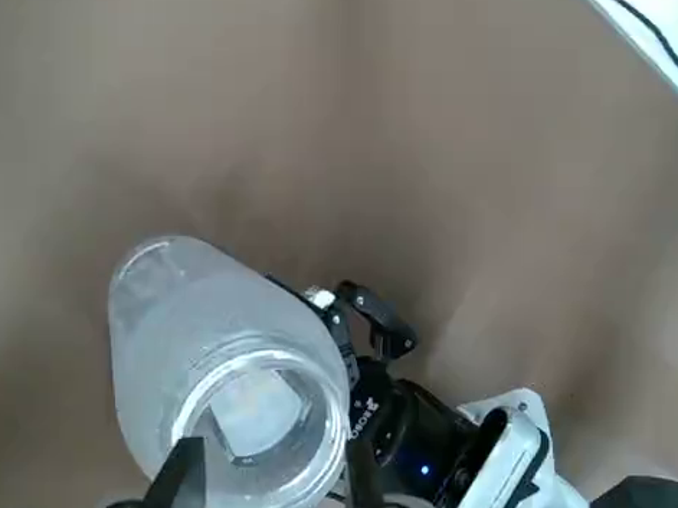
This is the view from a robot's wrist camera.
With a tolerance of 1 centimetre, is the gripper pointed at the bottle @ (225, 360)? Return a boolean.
False
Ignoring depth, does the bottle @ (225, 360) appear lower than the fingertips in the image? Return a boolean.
False
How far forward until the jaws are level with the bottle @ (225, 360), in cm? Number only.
3.3
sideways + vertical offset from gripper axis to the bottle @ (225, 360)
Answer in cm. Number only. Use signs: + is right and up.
-1.9, 2.2
